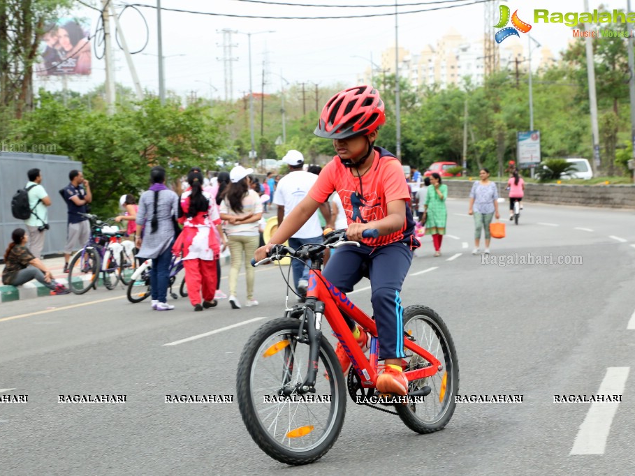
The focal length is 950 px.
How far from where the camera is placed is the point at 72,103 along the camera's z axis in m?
26.1

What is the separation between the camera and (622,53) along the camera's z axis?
48.3m

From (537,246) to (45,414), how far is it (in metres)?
15.8

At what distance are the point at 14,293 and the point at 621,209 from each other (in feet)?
86.3

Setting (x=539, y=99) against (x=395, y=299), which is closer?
(x=395, y=299)

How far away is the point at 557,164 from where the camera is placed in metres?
46.7

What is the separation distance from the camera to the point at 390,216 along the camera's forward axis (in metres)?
4.83

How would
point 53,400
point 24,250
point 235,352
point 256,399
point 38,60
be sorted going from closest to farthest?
point 256,399
point 53,400
point 235,352
point 24,250
point 38,60

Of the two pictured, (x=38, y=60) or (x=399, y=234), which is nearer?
(x=399, y=234)

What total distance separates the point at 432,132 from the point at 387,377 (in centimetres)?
7403

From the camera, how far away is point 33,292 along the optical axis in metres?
15.1

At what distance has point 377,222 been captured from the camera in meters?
4.79

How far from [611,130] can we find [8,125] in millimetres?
32238

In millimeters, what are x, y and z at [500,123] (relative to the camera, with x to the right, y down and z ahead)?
(12841, -8064, 67008)

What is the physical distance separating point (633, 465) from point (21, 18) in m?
29.9

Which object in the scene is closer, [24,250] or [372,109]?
[372,109]

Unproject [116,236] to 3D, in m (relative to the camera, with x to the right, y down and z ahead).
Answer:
(-3.20, -0.03, 15.12)

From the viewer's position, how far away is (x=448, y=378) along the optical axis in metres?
5.66

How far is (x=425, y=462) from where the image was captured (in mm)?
4782

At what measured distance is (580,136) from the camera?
65.5m

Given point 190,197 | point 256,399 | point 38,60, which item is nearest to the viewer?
point 256,399

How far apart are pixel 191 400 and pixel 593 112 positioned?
124ft

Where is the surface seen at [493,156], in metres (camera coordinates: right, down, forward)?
(13.26, -6.13, 71.95)
